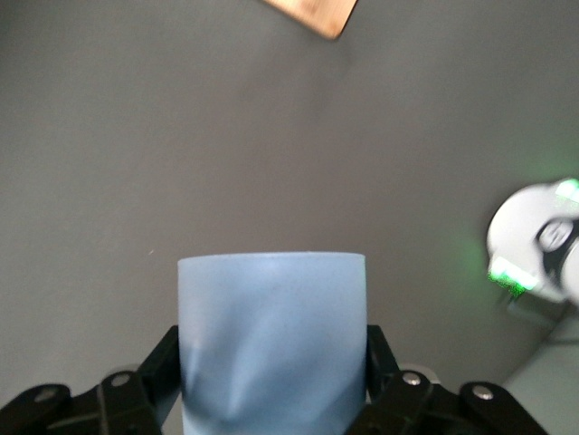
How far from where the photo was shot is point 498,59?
0.505 m

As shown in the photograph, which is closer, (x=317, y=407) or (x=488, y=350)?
(x=317, y=407)

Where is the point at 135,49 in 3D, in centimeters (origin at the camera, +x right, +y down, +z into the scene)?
(-21.4, -23.1, 47.3)

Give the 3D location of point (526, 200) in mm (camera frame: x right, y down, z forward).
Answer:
(356, -27, 526)

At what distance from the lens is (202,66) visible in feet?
1.589

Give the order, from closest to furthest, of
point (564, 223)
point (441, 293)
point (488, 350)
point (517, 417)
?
point (517, 417) < point (564, 223) < point (441, 293) < point (488, 350)

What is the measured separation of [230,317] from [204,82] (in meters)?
0.457

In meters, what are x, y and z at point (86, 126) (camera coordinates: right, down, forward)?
(-0.295, -0.132, 0.498)

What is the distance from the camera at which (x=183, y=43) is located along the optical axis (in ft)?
1.555

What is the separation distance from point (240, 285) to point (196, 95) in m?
0.453

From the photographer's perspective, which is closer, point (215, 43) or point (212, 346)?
point (212, 346)

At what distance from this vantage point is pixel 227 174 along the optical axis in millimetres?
531

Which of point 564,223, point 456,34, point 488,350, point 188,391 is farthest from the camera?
point 488,350

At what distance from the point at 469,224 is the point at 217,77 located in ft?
1.504

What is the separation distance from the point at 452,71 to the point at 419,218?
0.742 ft

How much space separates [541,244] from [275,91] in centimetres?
42.6

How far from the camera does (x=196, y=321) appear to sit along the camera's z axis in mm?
112

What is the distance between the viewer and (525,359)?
0.667 meters

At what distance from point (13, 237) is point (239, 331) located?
0.603 metres

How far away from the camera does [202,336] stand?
4.35 inches

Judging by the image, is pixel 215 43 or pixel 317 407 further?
pixel 215 43

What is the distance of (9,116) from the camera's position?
487mm

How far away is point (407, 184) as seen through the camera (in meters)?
0.553
